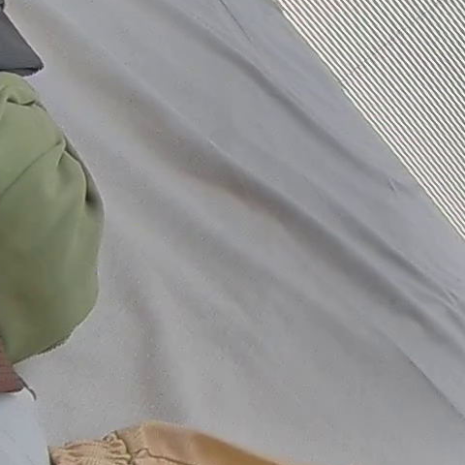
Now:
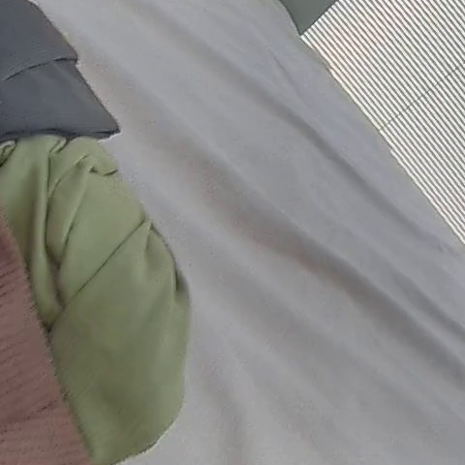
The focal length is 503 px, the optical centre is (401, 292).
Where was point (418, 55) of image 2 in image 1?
out of view
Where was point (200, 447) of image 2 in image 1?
[116, 349]
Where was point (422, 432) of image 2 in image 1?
[350, 351]
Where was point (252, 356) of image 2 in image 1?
[173, 272]
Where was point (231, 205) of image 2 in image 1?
[159, 137]
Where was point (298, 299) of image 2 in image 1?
[225, 224]
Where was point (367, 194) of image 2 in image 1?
[311, 130]
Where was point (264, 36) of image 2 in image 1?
out of view
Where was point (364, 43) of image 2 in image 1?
out of view
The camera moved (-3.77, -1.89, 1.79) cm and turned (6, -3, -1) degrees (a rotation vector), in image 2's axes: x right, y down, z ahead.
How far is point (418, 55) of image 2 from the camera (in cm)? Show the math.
In image 1: out of view, so can't triangulate
Estimated depth ≈ 107.1 cm
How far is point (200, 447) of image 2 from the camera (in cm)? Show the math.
In image 1: (116, 349)
Lens distortion: too large to triangulate
Estimated depth ≈ 20.4 cm
